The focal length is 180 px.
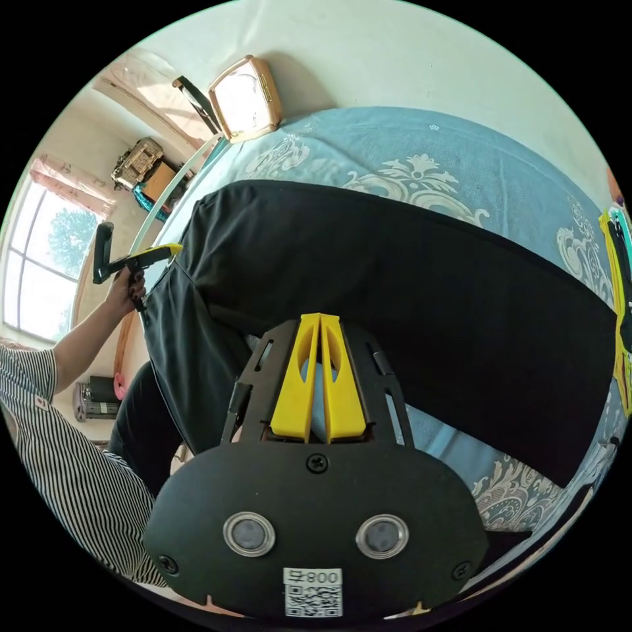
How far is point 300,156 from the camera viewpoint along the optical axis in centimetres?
36.6

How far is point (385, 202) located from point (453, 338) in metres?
0.225

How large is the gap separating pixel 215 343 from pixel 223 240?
230 millimetres

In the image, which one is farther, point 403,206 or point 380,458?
point 403,206

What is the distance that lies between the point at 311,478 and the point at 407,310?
0.672 feet

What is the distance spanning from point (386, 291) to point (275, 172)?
1.458ft

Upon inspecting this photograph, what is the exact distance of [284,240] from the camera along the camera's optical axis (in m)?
0.300

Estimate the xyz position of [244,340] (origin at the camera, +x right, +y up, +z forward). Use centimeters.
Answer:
(-12.5, -3.1, 29.4)

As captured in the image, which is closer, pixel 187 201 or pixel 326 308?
pixel 326 308

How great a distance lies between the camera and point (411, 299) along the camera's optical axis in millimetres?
205

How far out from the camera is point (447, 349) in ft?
0.582

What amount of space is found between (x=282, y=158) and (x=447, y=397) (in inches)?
25.42

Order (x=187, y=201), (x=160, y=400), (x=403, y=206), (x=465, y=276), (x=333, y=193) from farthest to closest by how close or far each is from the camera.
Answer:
(x=187, y=201) > (x=160, y=400) > (x=333, y=193) > (x=403, y=206) > (x=465, y=276)

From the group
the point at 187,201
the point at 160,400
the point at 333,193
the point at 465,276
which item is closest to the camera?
the point at 465,276

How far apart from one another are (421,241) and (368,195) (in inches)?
4.92

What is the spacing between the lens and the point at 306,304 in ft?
0.837

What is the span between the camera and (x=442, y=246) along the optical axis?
0.201 m

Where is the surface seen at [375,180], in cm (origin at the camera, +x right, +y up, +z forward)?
(10.1, 25.1, 26.4)

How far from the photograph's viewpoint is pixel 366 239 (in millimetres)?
246

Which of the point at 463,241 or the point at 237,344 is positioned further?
the point at 237,344

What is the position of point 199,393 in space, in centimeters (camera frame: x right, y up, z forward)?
(-22.3, -13.3, 28.7)

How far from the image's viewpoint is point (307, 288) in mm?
261

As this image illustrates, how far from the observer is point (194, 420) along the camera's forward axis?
0.274m
